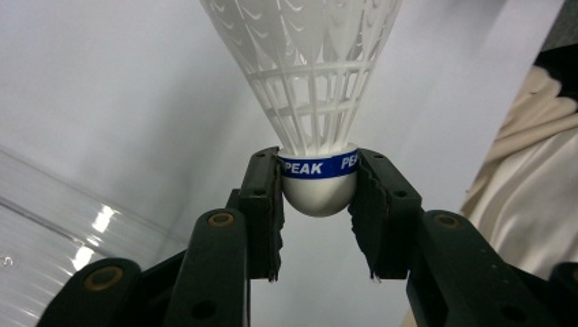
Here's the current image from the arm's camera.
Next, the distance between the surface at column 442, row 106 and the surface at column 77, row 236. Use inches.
Taking depth into account, the surface at column 442, row 106 and the surface at column 77, row 236 are 13 in apart.

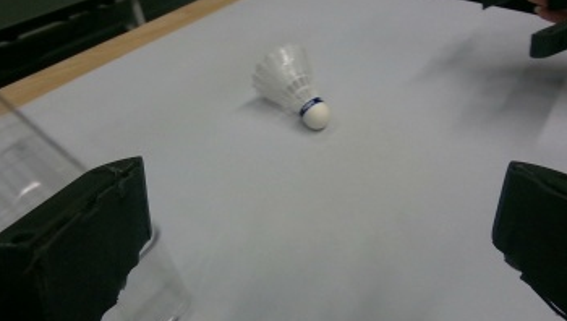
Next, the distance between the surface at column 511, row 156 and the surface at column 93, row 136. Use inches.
Taking depth into account, the surface at column 511, row 156 and the surface at column 93, row 136 are 15 in apart.

